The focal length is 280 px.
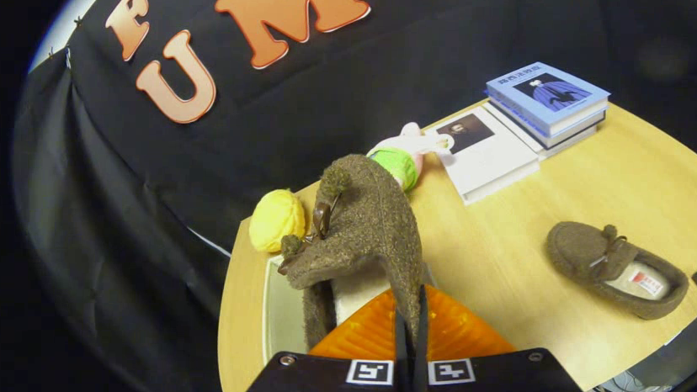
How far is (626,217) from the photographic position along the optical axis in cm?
24.7

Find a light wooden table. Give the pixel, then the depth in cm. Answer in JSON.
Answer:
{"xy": [607, 194], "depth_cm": 29.4}

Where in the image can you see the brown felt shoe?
(363, 229)

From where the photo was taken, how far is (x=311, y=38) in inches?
24.25

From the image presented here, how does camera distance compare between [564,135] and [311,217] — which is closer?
[564,135]

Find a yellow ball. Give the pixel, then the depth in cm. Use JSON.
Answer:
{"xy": [276, 219], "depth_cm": 60.4}

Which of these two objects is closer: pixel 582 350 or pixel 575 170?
pixel 582 350

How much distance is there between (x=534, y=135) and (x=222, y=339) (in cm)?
88.6

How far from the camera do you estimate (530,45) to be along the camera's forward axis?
57.9 centimetres

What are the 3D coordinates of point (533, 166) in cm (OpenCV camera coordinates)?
(32.7, -5.7, 41.0)

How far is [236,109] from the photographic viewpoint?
759mm

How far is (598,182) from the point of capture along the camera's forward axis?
0.319 meters

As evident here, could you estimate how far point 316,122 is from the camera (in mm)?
791

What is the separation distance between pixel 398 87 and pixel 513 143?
0.399 meters

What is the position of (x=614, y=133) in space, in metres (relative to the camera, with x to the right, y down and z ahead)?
(0.528, -0.137, 0.348)

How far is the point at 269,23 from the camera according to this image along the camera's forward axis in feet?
1.899

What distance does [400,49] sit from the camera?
634 millimetres

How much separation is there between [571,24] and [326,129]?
2.966 ft

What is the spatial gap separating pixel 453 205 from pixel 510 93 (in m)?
0.298

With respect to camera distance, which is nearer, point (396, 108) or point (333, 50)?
point (333, 50)
